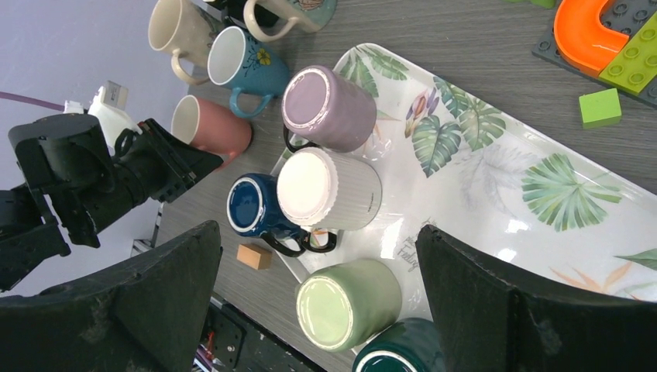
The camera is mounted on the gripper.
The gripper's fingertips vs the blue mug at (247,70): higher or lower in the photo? Lower.
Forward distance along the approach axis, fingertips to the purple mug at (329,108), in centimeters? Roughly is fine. 22 cm.
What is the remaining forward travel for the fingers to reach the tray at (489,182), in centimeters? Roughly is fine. 14 cm.
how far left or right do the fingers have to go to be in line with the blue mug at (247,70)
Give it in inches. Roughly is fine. 4 in to the left.
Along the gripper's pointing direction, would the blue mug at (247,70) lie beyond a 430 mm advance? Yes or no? No.
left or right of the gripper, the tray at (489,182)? Right.
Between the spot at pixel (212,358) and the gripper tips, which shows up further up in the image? The gripper tips.
